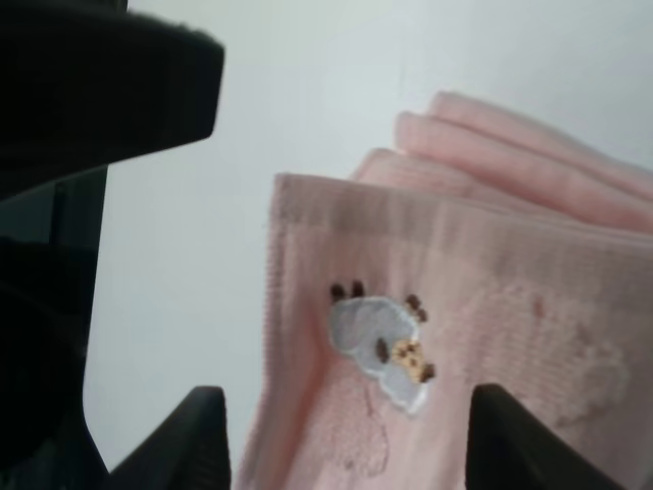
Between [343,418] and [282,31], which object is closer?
[343,418]

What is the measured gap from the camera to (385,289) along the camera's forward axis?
0.16 m

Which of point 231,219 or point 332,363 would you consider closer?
point 332,363

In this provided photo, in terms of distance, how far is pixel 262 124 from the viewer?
0.903 feet

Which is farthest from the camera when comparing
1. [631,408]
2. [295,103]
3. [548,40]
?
[295,103]

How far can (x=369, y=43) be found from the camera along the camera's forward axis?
216 millimetres

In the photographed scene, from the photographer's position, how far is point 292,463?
0.603 ft

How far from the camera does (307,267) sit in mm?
165

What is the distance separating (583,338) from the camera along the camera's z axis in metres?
0.12

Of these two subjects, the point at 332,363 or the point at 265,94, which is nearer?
the point at 332,363

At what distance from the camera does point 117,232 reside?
0.44 meters

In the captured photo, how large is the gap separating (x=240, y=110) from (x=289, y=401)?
159mm

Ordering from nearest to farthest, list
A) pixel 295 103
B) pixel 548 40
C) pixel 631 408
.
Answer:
pixel 631 408 < pixel 548 40 < pixel 295 103

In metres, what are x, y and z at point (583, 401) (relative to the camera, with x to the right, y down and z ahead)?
(0.048, 0.029, 0.118)

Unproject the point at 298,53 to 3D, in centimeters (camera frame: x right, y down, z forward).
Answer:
(-1.2, -7.7, 25.1)

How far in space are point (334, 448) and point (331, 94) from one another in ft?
0.42

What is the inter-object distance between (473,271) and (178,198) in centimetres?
24.9

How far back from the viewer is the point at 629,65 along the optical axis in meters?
0.14

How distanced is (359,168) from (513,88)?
0.220 ft

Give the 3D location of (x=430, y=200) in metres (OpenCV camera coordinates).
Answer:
(0.024, -0.011, 0.147)

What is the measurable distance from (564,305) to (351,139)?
0.12 metres

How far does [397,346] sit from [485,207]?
0.04m

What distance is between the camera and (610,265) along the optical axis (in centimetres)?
11.4
